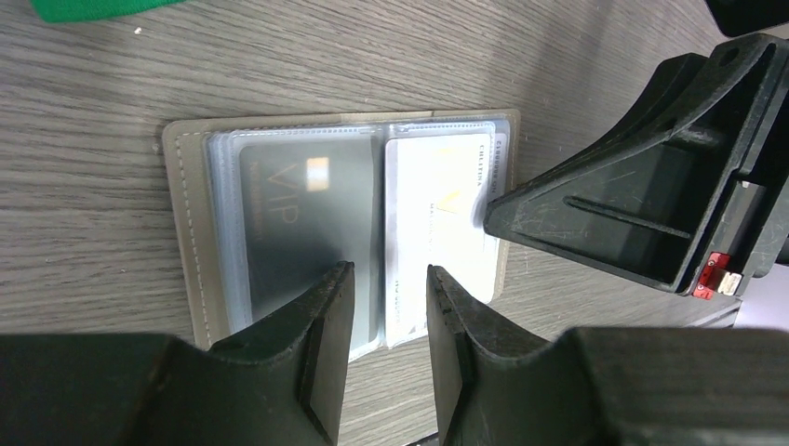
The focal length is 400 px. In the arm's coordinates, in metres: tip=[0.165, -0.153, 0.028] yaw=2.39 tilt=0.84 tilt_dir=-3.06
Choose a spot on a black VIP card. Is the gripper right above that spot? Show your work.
Black VIP card: at (311, 188)
Spot straight below the gripper: (372, 265)
Offset right in the picture ≈ -0.025 m
Offset up in the picture ≈ 0.034 m
Picture right, in the arm's axes = (cos(yaw), sin(yaw)) = (cos(2.39), sin(2.39)) = (-0.731, 0.683)
Picture up, in the arm's axes = (-sin(yaw), cos(yaw)) = (-0.683, -0.731)
Move = offset right × picture right + offset up × picture up = -0.025 × (-0.731, 0.683) + 0.034 × (-0.683, -0.731) = (-0.005, -0.042) m
Target = tip + move = (0.165, -0.153) + (-0.005, -0.042) = (0.160, -0.195) m
Length of the move = √((-0.005)² + (-0.042)²) = 0.042 m
Lined up (within 0.02 m)? 0.042 ≥ 0.02, so no
